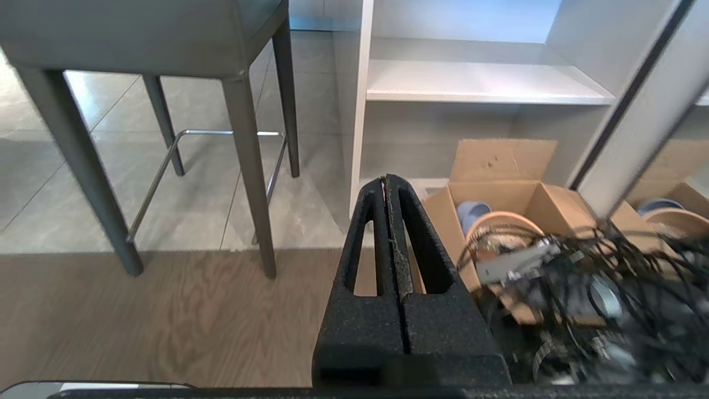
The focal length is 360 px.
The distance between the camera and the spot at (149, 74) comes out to 59.9 centimetres.
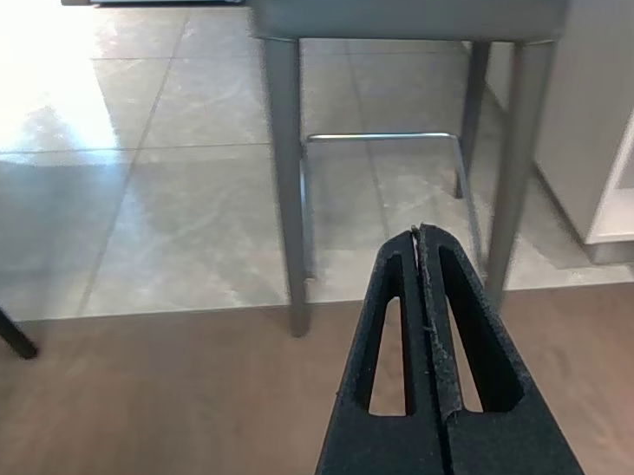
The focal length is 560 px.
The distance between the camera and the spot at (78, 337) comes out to 107.6 centimetres.
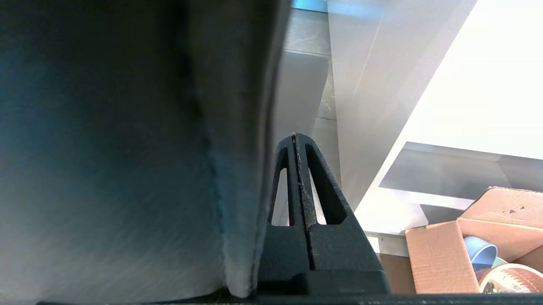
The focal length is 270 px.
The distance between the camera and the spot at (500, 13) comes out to 34.2 centimetres.
